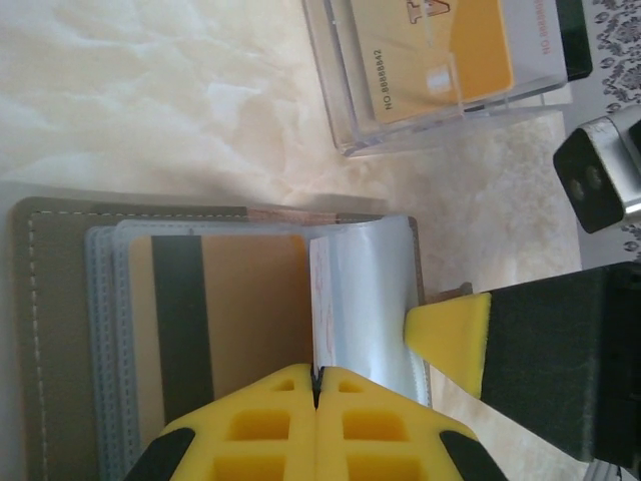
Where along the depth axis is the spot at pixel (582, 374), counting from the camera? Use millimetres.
119 millimetres
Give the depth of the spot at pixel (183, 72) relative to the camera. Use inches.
4.5 inches
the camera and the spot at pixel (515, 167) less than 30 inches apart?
yes
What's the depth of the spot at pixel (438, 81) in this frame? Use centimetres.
15.8 centimetres
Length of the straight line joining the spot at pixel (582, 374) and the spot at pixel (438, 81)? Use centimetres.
11.6 centimetres
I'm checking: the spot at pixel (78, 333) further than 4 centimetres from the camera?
yes
